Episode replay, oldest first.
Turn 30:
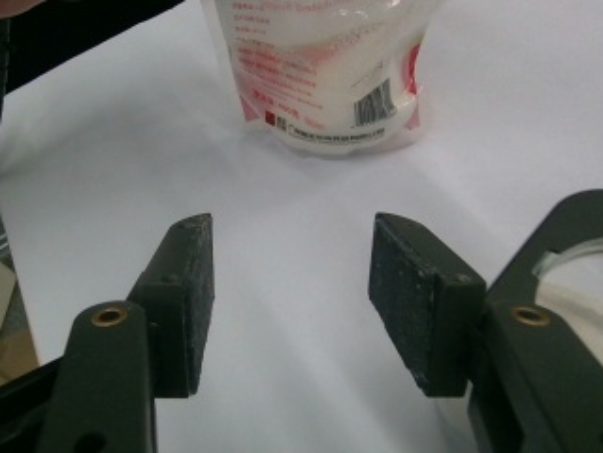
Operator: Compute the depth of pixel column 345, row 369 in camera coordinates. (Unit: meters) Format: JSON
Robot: {"estimate_m": 0.19}
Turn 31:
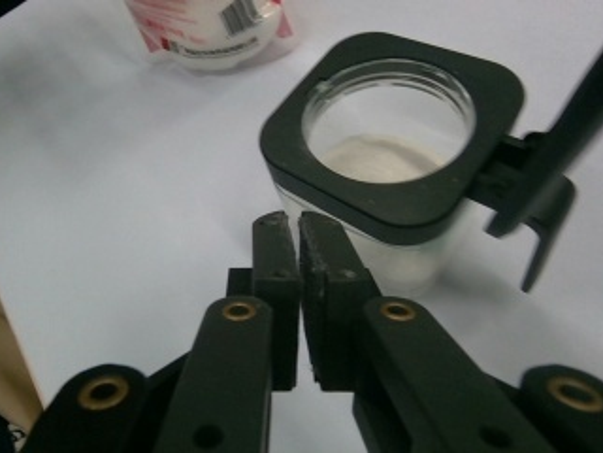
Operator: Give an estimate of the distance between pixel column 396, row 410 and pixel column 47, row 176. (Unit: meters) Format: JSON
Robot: {"estimate_m": 0.30}
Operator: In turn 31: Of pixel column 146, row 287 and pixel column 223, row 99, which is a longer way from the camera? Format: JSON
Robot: {"estimate": "pixel column 223, row 99"}
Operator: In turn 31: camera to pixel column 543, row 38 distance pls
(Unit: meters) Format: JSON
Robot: {"estimate_m": 0.25}
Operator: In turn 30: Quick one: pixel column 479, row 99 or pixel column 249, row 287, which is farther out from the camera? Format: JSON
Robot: {"estimate": "pixel column 479, row 99"}
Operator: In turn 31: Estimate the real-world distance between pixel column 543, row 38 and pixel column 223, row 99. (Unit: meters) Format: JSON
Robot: {"estimate_m": 0.20}
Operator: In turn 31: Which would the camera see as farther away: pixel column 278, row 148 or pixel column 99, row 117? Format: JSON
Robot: {"estimate": "pixel column 99, row 117"}
